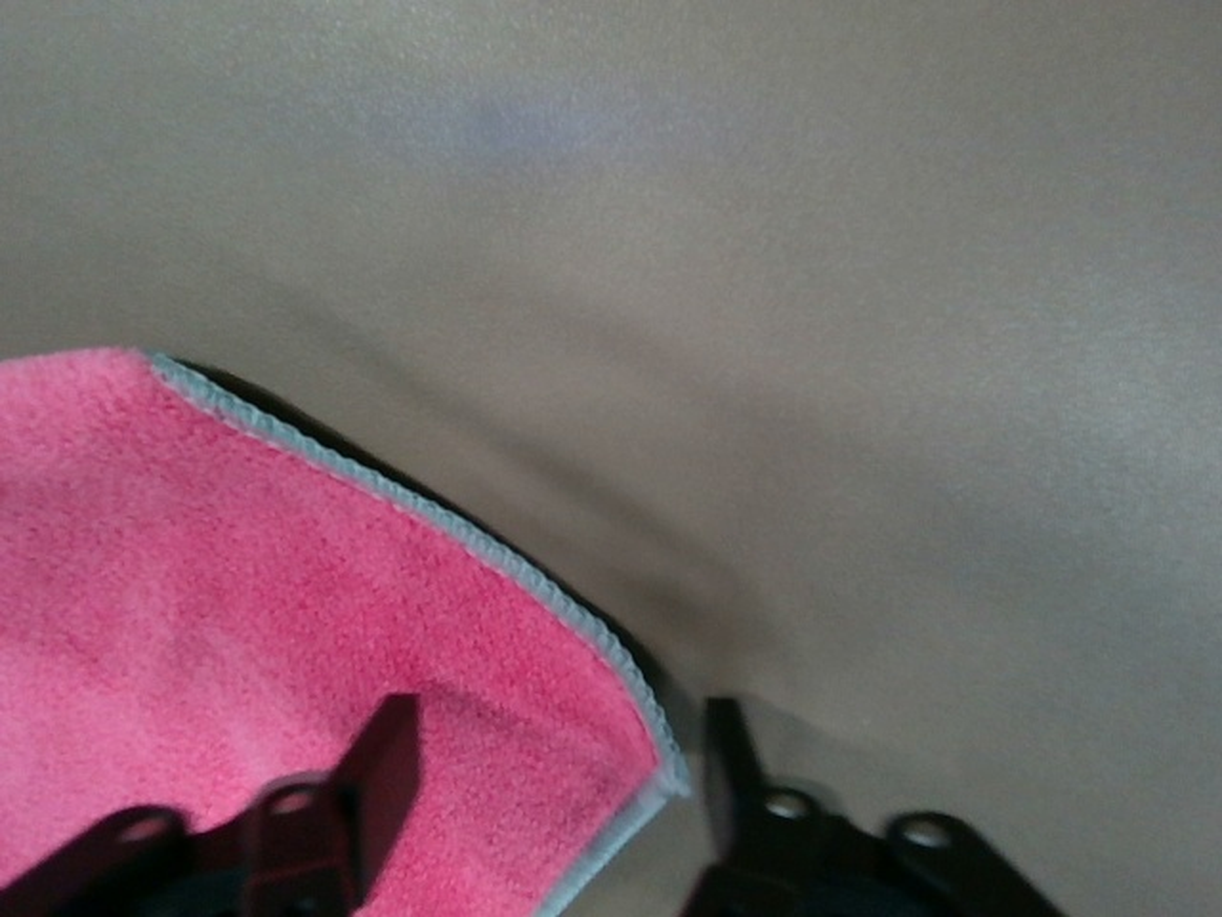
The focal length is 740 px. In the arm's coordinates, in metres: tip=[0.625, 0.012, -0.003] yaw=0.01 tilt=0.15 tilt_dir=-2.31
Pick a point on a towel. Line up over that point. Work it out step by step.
Towel: at (222, 583)
Where the gripper would land: (567, 730)
Offset right in the image ≈ -0.074 m
Offset up in the image ≈ 0.035 m
Image right, in the arm's axes = (cos(yaw), sin(yaw)) = (cos(0.01), sin(0.01)) = (1.000, 0.010)
Image up, in the arm's axes = (-sin(yaw), cos(yaw)) = (-0.010, 1.000)
Move = offset right * image right + offset up * image up = -0.074 * (1.000, 0.010) + 0.035 * (-0.010, 1.000) = (-0.074, 0.034) m
Target = tip + move = (0.625, 0.012) + (-0.074, 0.034) = (0.551, 0.046) m
Length of the move = sqrt((-0.074)^2 + 0.034^2) = 0.081 m
Lined up before moving (within 0.02 m)? 0.081 >= 0.02, so no
